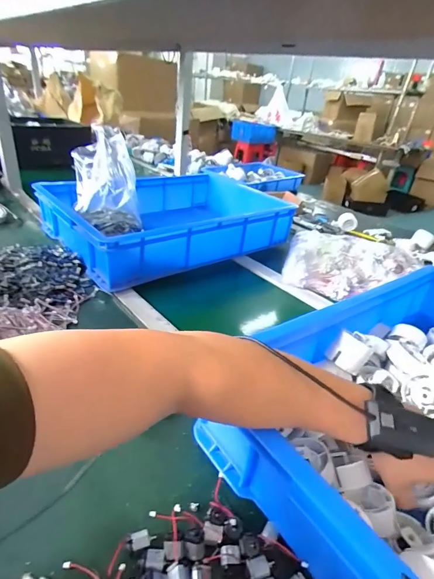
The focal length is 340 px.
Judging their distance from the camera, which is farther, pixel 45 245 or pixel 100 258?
pixel 45 245

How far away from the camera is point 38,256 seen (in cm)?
72.6

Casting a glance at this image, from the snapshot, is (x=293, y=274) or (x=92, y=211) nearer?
(x=293, y=274)

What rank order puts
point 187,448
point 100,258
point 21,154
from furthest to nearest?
point 21,154, point 100,258, point 187,448

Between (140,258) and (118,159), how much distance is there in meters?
0.381

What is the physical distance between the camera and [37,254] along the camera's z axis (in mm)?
737

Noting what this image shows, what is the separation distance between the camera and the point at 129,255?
67.7 centimetres

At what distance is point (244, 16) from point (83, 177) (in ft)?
2.002

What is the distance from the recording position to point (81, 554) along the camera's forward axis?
33.1 centimetres

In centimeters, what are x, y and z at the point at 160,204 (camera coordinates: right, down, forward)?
(-19.3, -29.1, 116.0)

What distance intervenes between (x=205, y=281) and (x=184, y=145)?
1046 millimetres

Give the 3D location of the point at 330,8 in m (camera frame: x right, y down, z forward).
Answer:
(0.237, -0.588, 0.710)

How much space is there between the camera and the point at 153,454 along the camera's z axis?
17.01 inches

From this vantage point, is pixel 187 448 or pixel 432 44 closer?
pixel 187 448

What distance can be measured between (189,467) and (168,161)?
5.916ft

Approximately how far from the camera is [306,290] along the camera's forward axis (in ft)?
2.641

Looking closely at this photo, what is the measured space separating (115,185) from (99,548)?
2.742ft

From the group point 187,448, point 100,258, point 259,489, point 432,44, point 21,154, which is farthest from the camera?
point 21,154

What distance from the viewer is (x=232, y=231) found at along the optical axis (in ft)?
2.793

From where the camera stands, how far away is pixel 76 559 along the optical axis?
0.327 metres

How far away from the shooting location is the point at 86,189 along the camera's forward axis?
0.942 meters

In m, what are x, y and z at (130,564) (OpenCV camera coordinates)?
(-0.082, 0.261, 0.322)

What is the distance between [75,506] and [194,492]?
13.1cm
